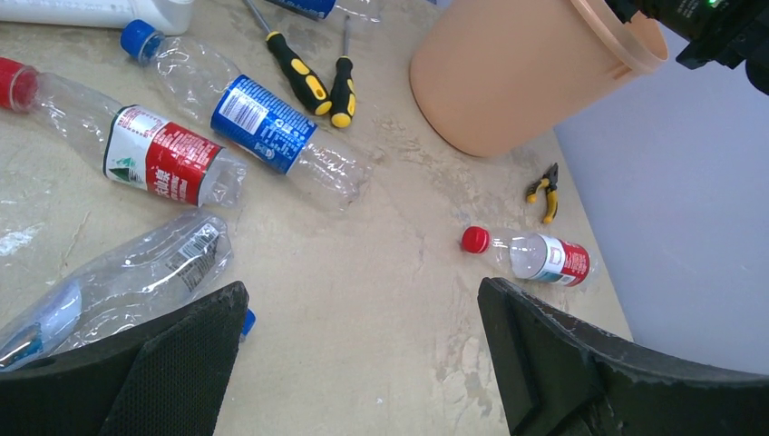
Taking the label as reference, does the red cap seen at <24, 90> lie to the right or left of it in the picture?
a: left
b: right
a

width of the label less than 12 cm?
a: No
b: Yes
b

